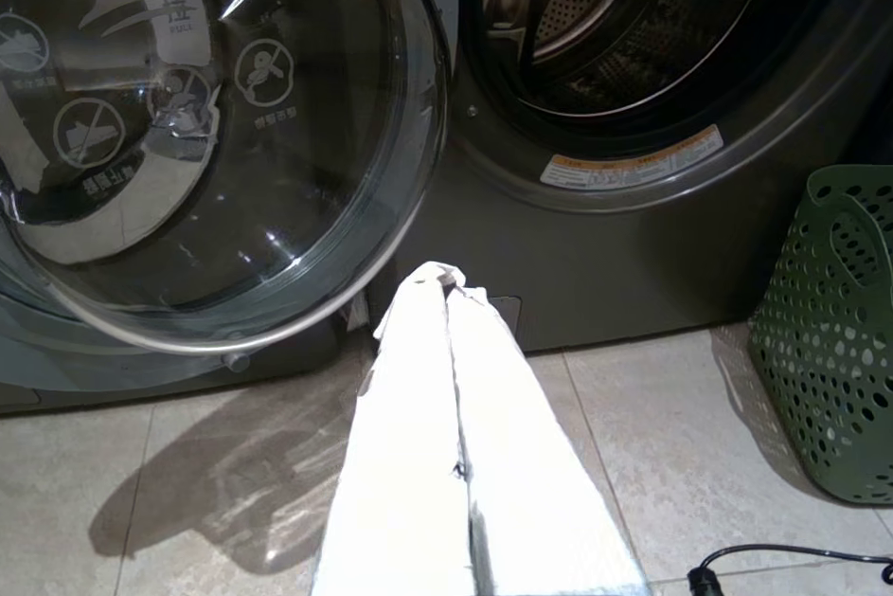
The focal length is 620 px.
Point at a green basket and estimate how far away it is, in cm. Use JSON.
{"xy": [873, 325], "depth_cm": 69.4}
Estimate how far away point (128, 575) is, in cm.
84.1
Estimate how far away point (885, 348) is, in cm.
67.8
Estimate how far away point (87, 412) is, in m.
1.024
